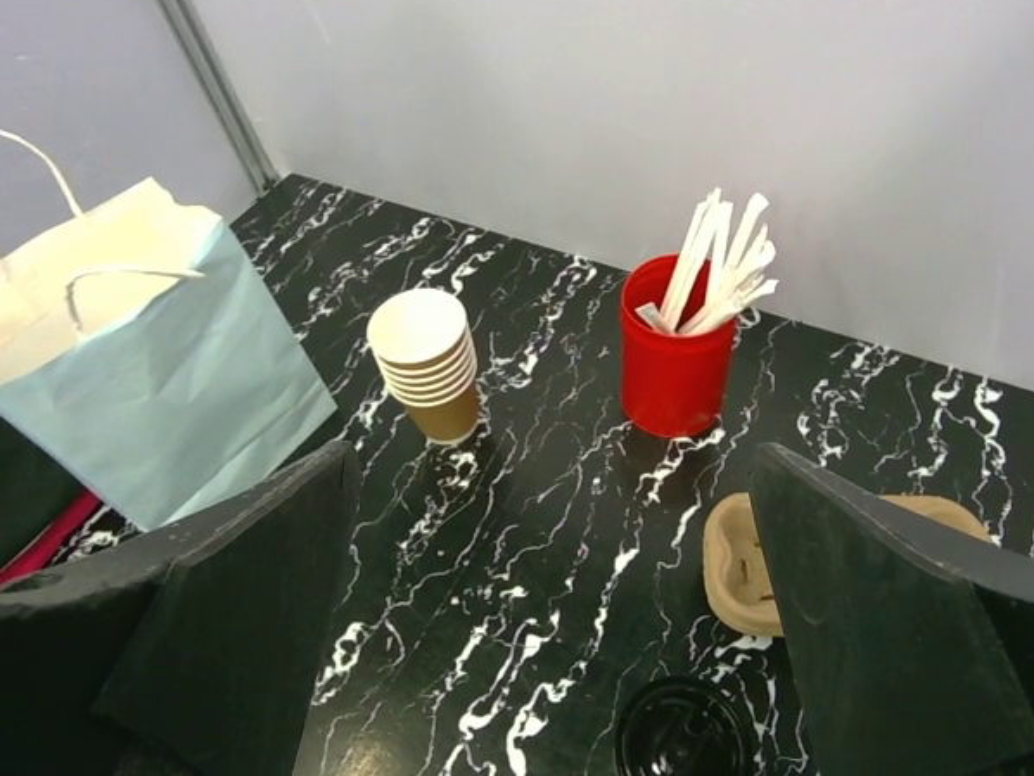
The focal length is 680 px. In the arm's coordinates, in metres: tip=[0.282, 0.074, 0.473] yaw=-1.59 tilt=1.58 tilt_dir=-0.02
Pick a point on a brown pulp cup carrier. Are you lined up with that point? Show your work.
Brown pulp cup carrier: pixel (735, 572)
Going straight down, the gripper lands: below the picture
Gap right in the picture ≈ 0.118 m
Gap up in the picture ≈ 0.148 m
Picture right, in the arm's axes = (cos(yaw), sin(yaw)) = (cos(-1.59), sin(-1.59)) = (-0.019, -1.000)
Picture up, in the arm's axes = (-sin(yaw), cos(yaw)) = (1.000, -0.019)
Move = gap right × picture right + gap up × picture up = 0.118 × (-0.019, -1.000) + 0.148 × (1.000, -0.019) = (0.146, -0.121) m
New position = tip + move = (0.282, 0.074) + (0.146, -0.121) = (0.428, -0.047) m
Length of the move = √(0.146² + (-0.121)²) = 0.190 m
Lined up (within 0.02 m)? 0.190 ≥ 0.02, so no
